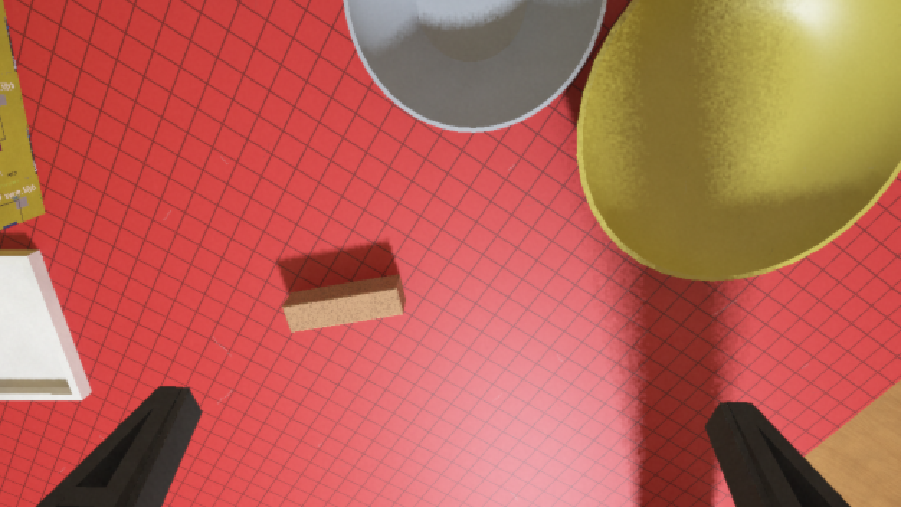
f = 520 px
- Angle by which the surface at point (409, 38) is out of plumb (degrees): 43
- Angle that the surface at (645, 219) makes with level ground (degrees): 39
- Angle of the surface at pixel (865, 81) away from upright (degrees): 50
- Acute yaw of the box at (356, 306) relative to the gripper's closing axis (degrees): 11
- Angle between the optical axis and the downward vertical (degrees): 20
